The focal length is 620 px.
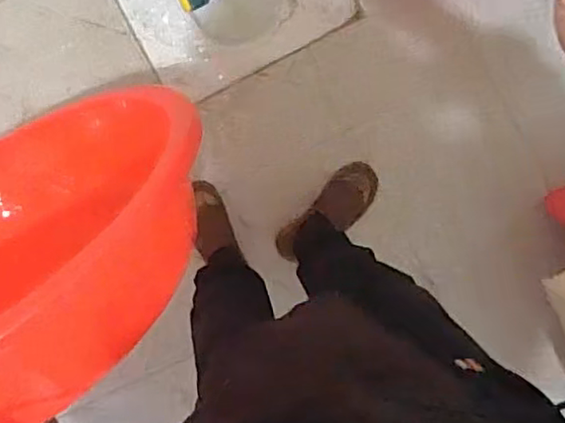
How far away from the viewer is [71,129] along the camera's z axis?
2.884 feet

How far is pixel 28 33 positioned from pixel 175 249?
2.705 feet

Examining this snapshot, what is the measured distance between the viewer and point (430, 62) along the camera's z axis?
132.0cm

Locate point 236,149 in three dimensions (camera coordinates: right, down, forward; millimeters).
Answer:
(-105, -138, 1330)

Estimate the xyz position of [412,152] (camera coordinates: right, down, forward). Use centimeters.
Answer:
(26.8, -13.7, 139.5)

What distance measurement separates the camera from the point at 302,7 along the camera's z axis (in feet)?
4.108

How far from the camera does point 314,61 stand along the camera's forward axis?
129.1 cm

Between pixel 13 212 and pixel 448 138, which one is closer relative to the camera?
pixel 13 212

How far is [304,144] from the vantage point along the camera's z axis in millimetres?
1342

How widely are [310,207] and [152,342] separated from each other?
45.8cm

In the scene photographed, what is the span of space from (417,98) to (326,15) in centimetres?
26.4

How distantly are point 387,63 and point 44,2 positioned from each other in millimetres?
745

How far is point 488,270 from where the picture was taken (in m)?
1.442

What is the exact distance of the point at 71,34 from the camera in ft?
4.079

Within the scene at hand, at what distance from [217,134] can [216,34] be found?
8.42 inches

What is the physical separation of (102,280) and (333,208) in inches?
32.02

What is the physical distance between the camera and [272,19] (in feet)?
4.128

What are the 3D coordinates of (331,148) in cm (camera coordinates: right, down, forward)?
(9.6, -14.2, 135.1)

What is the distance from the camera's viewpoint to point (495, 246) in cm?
143.2
